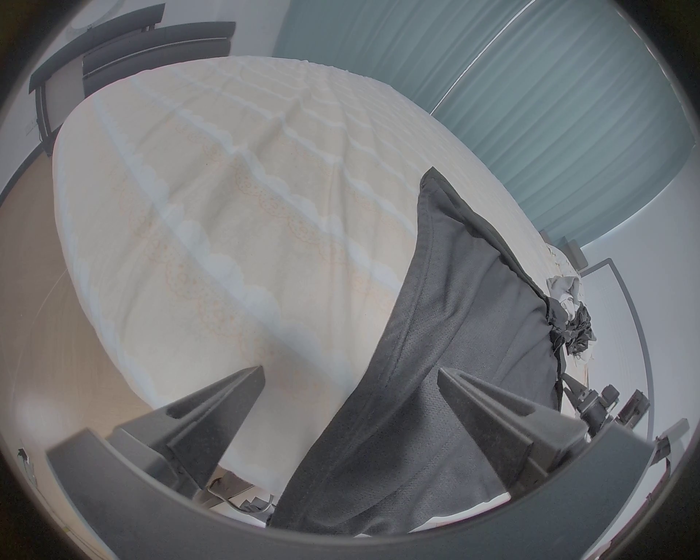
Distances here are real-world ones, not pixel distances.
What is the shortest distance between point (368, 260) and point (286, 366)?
0.09 m

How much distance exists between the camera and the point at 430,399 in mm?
104

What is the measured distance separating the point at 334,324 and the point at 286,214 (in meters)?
0.08

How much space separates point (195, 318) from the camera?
78mm

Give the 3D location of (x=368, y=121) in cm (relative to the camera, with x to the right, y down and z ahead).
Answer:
(3.3, -27.7, 27.0)

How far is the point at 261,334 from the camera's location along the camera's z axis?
91 mm

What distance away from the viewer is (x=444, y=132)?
658 millimetres

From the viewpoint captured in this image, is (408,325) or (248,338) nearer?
(248,338)

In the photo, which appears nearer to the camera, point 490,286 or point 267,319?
point 267,319

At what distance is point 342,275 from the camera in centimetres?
12.4

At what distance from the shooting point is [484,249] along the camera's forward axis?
0.23 meters

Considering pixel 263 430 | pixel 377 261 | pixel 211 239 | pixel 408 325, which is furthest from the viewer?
pixel 377 261

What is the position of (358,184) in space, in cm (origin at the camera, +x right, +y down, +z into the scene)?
(0.8, -9.5, 17.6)

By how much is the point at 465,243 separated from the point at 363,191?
0.15 meters

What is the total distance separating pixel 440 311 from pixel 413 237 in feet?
0.26

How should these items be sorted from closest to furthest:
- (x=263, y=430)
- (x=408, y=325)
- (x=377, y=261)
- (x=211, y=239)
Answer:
(x=263, y=430), (x=211, y=239), (x=408, y=325), (x=377, y=261)

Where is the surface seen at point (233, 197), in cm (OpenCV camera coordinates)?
(-8.0, -5.7, 11.2)

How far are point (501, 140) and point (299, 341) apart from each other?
171.6 cm

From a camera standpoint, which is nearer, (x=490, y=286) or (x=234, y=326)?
(x=234, y=326)

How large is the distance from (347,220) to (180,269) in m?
0.12

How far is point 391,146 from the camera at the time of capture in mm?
259

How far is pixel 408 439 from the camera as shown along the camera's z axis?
8.6cm

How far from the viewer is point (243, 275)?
0.321 ft
